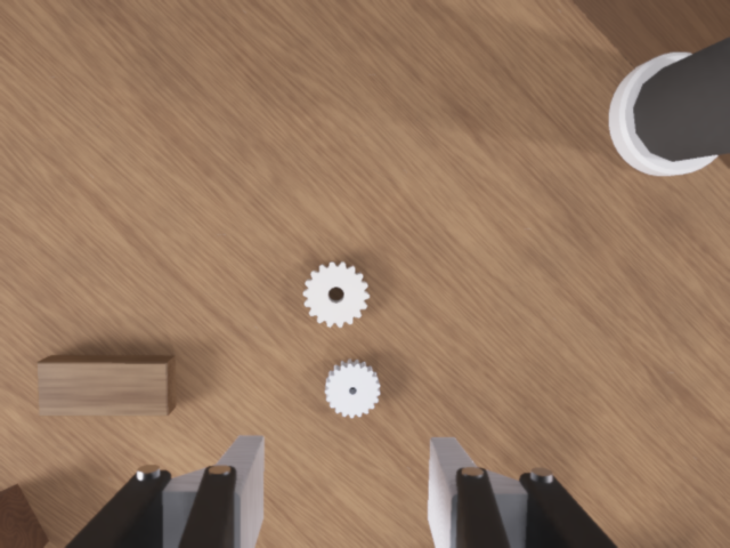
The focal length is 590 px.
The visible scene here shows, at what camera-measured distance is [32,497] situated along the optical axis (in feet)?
1.522

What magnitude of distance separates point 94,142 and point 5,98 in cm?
7.1

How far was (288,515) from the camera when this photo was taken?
0.475 metres

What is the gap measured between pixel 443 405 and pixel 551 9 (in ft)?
1.044

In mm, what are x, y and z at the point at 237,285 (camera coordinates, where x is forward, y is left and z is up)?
(456, 99, -9)

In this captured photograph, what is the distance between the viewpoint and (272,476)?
471 mm

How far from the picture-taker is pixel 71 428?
0.460 metres

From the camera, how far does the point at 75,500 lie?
466 mm

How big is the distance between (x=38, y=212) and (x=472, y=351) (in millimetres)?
351

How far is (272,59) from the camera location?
1.446ft

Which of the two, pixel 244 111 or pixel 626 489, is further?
pixel 626 489

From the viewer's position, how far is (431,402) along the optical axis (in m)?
0.471

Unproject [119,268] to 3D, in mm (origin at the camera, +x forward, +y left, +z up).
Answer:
(450, 189, 4)

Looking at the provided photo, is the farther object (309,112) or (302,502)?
(302,502)

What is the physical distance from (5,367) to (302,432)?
236 mm

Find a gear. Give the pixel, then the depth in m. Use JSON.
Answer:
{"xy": [356, 395], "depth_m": 0.452}

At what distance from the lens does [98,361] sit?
435 millimetres
